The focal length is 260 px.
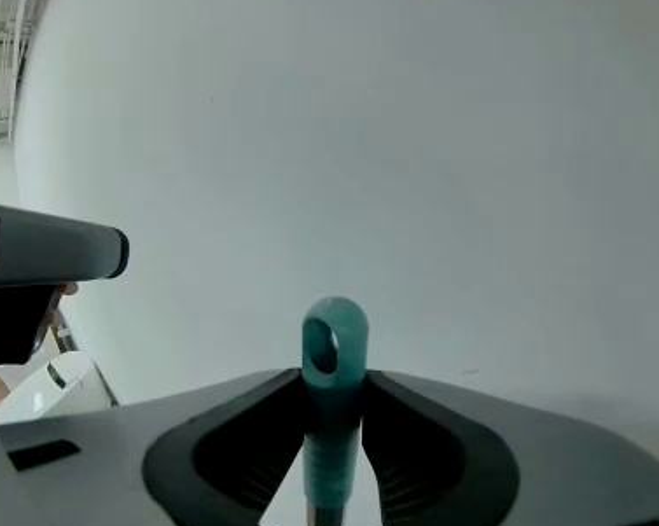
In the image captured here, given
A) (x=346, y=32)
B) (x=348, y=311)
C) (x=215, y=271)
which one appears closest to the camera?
(x=348, y=311)

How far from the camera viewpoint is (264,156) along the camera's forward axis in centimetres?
21.4

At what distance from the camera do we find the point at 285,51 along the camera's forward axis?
17.3 centimetres

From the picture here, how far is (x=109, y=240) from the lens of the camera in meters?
0.10

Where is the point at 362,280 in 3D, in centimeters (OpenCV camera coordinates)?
(2.6, 1.4, 20.6)

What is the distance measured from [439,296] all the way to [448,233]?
0.05 m

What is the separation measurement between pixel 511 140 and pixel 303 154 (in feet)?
0.48

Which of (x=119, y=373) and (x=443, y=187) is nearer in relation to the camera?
(x=443, y=187)

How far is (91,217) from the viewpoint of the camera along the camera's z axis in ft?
1.61

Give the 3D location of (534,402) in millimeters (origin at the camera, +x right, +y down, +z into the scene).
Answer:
(160, 116, 168)

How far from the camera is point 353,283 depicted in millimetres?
211

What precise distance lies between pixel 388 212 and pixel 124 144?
1.377 ft

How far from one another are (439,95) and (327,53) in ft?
0.30

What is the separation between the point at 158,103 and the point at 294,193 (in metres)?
0.24

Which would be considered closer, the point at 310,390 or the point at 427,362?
the point at 310,390

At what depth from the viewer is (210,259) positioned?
0.957ft

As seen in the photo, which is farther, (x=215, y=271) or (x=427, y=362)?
(x=215, y=271)

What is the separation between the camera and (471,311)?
0.568ft

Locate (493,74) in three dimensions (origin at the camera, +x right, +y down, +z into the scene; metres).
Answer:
(0.099, -0.111, 0.117)

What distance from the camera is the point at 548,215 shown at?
5.13 inches

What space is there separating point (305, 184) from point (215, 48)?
0.18m

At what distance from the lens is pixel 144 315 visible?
453 millimetres

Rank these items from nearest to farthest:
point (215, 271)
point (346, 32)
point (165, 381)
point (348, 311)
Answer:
1. point (348, 311)
2. point (346, 32)
3. point (215, 271)
4. point (165, 381)
